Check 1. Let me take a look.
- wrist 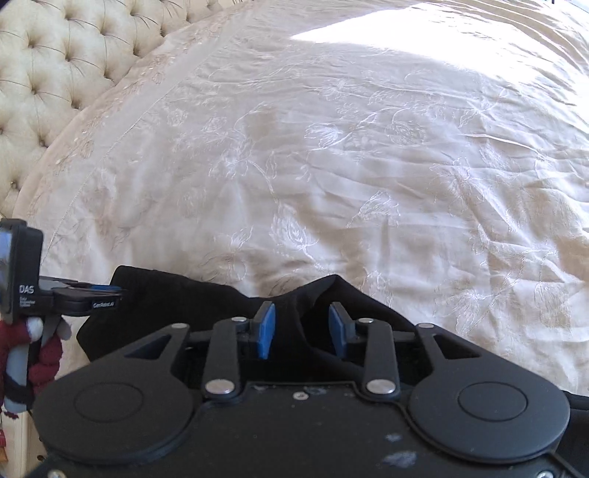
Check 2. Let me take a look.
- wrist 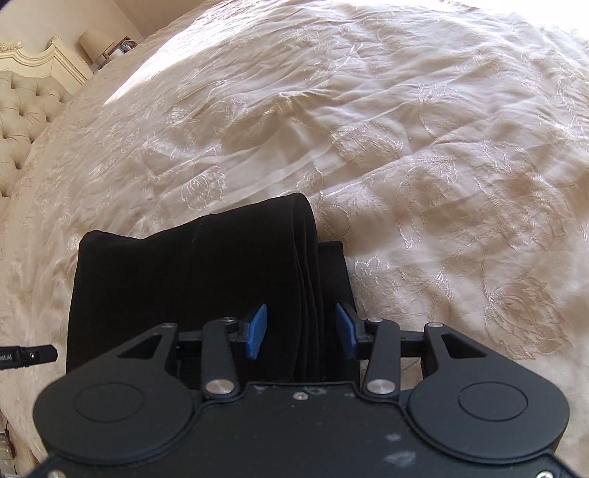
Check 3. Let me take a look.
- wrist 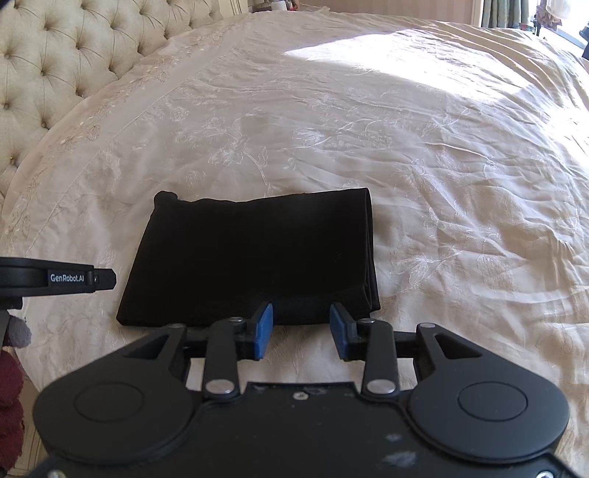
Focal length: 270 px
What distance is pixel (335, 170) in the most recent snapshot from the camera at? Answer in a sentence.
It's 38.5 centimeters away.
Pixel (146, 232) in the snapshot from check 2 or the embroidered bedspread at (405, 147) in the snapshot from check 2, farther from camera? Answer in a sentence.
Pixel (146, 232) in the snapshot from check 2 lies farther out.
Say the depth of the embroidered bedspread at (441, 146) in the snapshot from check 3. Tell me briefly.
Roughly 38.9 centimeters from the viewpoint.
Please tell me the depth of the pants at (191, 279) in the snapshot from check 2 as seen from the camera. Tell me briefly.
Roughly 16.3 centimeters.
